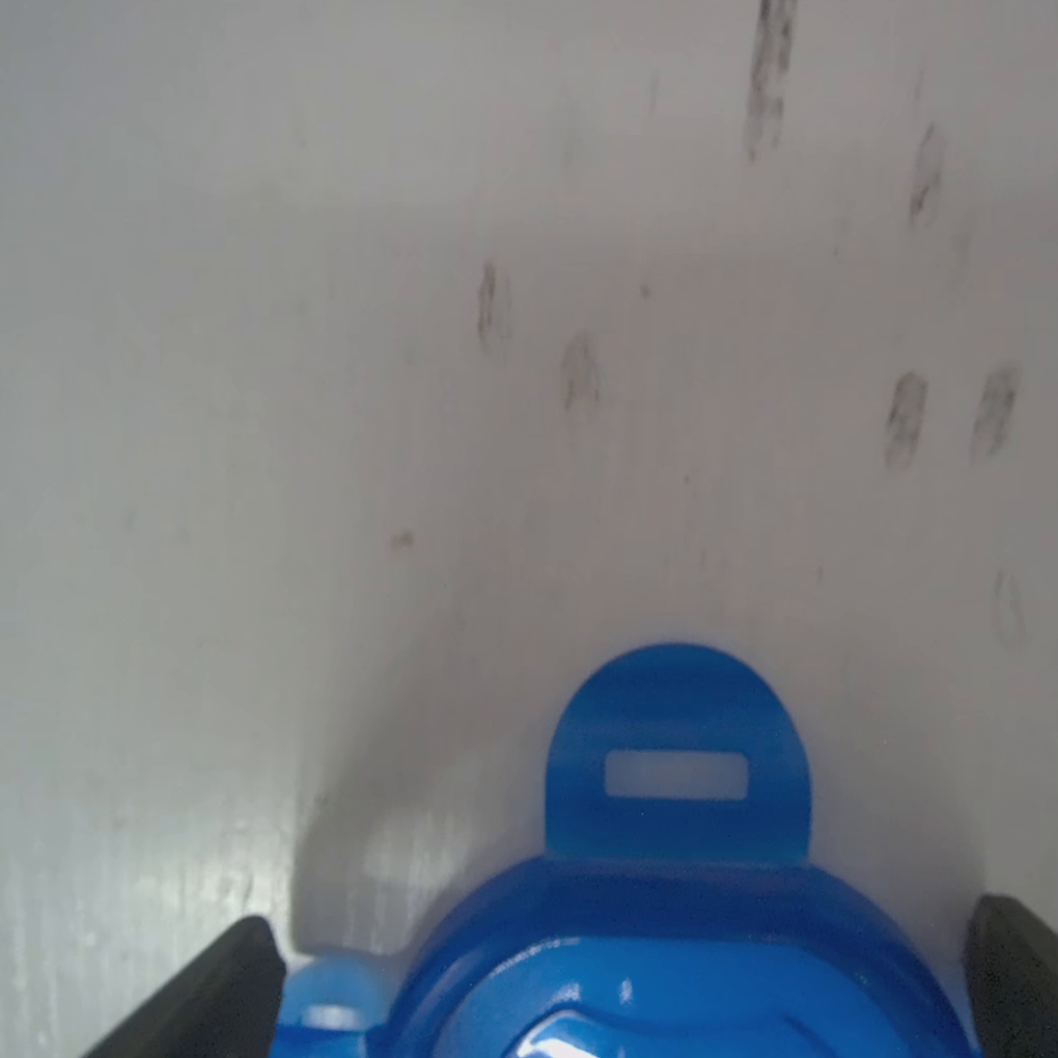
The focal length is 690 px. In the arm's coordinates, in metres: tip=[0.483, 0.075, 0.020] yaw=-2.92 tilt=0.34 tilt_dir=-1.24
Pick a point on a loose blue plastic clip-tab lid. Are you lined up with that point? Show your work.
Loose blue plastic clip-tab lid: pixel (667, 963)
Where the gripper would land: (585, 952)
Gap right in the image ≈ 0.010 m
Gap up in the image ≈ 0.007 m
Image right, in the arm's axes = (cos(yaw), sin(yaw)) = (cos(-2.92), sin(-2.92)) = (-0.976, -0.220)
Image up, in the arm's axes = (-sin(yaw), cos(yaw)) = (0.220, -0.976)
Move = gap right × image right + gap up × image up = 0.010 × (-0.976, -0.220) + 0.007 × (0.220, -0.976) = (-0.008, -0.009) m
Target = tip + move = (0.483, 0.075) + (-0.008, -0.009) = (0.475, 0.066) m
Distance to move = √((-0.008)² + (-0.009)²) = 0.012 m
Lined up (within 0.02 m)? 0.012 < 0.02, so yes
